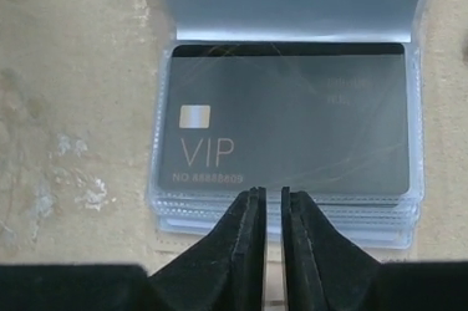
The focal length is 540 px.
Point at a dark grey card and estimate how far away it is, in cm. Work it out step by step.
Position in the image: (284, 111)
Opposite edges: (166, 119), (406, 119)
Span in the image = 406 − 166 = 240 px
True span ≈ 8.6 cm
Depth = focal length × true span ÷ span in the image = 540 × 8.6 ÷ 240 = 19.4 cm
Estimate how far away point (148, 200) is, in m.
0.211
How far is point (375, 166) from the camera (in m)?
0.183
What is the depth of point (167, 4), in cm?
20.3
